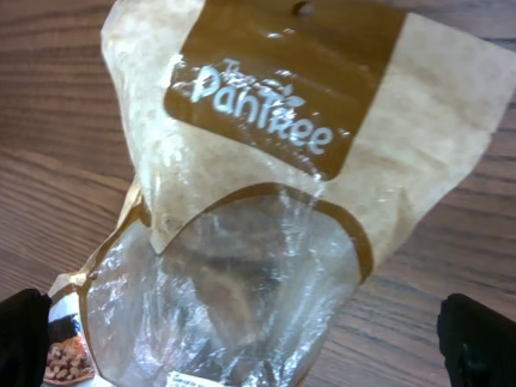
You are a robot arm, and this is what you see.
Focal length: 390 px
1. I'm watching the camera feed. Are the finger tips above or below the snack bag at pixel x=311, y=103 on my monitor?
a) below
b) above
a
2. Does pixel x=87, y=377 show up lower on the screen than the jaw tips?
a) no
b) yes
b
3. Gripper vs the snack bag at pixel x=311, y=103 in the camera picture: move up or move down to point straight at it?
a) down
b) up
b
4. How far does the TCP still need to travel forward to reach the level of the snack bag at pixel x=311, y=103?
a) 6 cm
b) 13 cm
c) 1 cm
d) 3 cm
a
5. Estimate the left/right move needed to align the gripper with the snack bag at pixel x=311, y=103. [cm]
Right 2 cm
